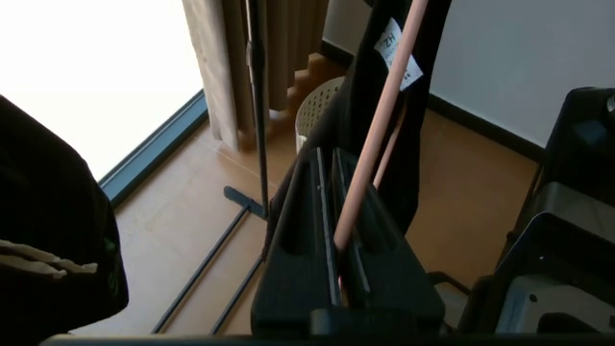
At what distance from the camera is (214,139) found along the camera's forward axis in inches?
54.03

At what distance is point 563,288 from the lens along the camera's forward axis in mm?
321

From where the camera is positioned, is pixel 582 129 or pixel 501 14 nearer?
pixel 582 129

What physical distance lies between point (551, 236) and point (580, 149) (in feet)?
0.470

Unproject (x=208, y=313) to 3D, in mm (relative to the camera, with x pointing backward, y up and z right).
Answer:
(-1025, -462, -315)

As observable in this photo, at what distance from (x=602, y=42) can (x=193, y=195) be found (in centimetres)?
152.4

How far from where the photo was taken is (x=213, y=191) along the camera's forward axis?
1.251 metres

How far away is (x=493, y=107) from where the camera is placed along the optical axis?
1381 millimetres

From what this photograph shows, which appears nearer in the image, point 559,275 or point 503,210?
point 559,275

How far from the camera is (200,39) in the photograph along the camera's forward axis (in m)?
0.913

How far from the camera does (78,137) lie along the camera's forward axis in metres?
1.169

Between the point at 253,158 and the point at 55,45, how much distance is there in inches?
29.02

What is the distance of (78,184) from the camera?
41.3 cm

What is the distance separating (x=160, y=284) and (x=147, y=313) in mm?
94

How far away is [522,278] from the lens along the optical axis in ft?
1.102

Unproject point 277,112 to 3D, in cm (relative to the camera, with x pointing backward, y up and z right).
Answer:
(-149.4, 28.8, -12.7)

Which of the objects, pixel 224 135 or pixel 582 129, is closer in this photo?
pixel 582 129

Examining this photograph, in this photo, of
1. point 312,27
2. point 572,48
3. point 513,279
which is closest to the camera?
point 513,279

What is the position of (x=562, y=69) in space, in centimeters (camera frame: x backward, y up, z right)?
(-113.3, 38.0, 94.7)

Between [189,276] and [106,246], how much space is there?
66.2 cm

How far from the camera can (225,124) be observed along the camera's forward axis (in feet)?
4.038

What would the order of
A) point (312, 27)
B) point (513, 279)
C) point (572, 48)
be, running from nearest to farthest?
point (513, 279) < point (572, 48) < point (312, 27)

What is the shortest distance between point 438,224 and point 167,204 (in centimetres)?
106.9
